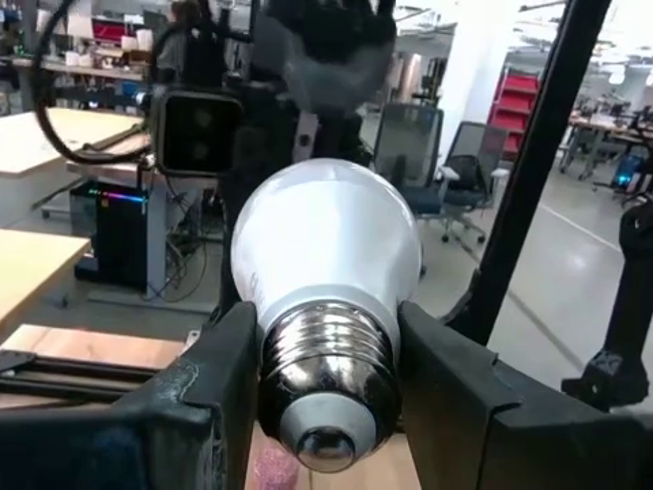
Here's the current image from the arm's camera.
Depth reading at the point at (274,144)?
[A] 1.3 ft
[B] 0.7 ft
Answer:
B
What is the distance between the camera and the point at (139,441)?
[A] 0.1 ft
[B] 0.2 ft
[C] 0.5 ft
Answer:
A
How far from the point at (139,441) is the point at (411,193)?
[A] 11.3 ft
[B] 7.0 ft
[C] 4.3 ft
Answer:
A
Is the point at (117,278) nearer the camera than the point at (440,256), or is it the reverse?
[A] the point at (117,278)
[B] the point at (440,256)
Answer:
A
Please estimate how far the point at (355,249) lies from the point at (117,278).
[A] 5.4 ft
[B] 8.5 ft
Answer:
B
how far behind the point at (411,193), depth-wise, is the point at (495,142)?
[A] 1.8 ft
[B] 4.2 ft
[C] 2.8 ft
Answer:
A
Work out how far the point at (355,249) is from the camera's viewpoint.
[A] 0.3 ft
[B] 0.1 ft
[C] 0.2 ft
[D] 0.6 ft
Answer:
A
